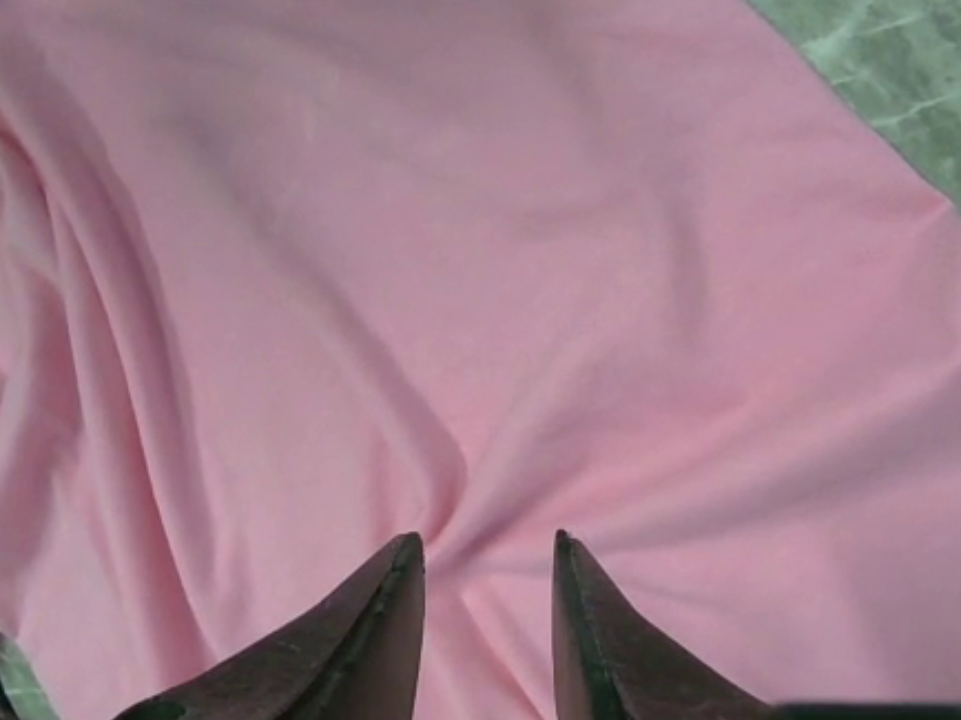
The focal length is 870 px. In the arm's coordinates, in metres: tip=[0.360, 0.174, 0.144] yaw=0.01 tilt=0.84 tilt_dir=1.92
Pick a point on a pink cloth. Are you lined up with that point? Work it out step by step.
Pink cloth: pixel (229, 253)
Going straight down, the gripper lands at: (647, 471)
Error right in the image ≈ -0.154 m
Error up in the image ≈ 0.074 m
Image right, in the arm's axes = (cos(yaw), sin(yaw)) = (cos(0.01), sin(0.01)) = (1.000, 0.010)
Image up, in the arm's axes = (-sin(yaw), cos(yaw)) = (-0.010, 1.000)
Move = error right · image right + error up · image up = -0.154 · (1.000, 0.010) + 0.074 · (-0.010, 1.000) = (-0.155, 0.072) m
Target = tip + move = (0.360, 0.174) + (-0.155, 0.072) = (0.205, 0.246) m
Length of the move = √((-0.155)² + 0.072²) = 0.171 m
Lined up (within 0.02 m)? 0.171 ≥ 0.02, so no
